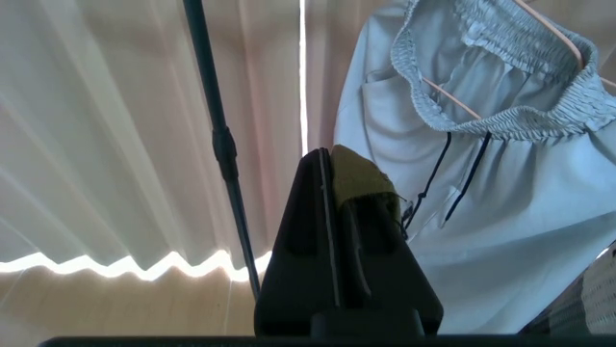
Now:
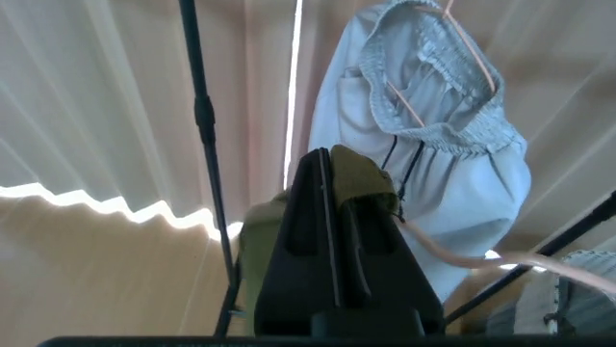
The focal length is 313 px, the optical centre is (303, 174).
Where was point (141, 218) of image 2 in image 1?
[154, 274]
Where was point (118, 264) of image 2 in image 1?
[137, 329]
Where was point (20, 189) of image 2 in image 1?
[21, 262]
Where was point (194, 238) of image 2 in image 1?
[215, 284]
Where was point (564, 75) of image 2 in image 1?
[594, 42]
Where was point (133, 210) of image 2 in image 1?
[144, 268]
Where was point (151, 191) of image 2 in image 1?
[161, 242]
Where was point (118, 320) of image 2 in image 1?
out of view
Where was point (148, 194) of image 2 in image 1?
[158, 246]
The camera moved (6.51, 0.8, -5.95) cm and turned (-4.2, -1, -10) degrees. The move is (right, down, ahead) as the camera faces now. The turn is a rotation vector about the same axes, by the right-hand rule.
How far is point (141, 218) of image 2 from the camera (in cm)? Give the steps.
Same point in image 1: (154, 274)
Lens distortion: small
With the camera's turn undone = (154, 274) rotated by (4.2, 1, 10) degrees = (150, 223)
Shift in x = 150 - 141 = 9 px, too small to triangulate
Estimated depth ≈ 125.0 cm
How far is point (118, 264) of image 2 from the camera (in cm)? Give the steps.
Same point in image 1: (137, 329)
Lens distortion: small
With the camera's turn undone = (137, 329) rotated by (4.2, 1, 10) degrees = (127, 271)
Shift in x = 127 - 118 = 9 px, too small to triangulate
Estimated depth ≈ 113.3 cm
